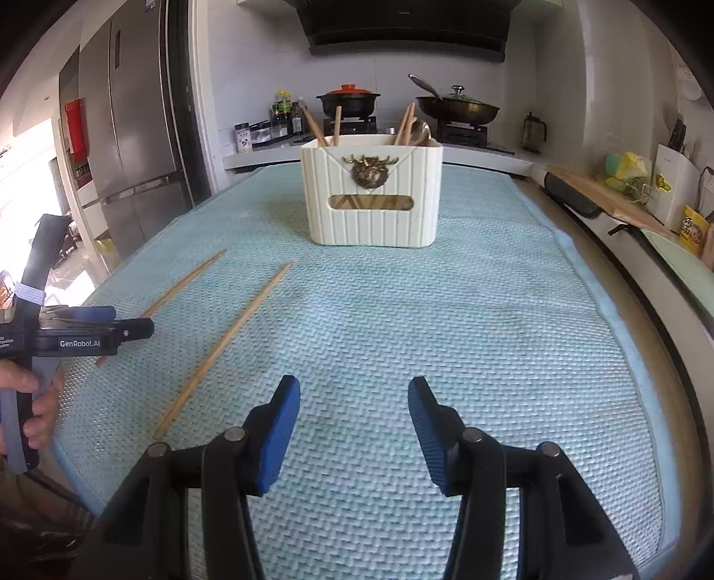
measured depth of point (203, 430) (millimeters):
156
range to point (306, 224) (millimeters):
397
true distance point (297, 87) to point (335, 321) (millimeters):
1393
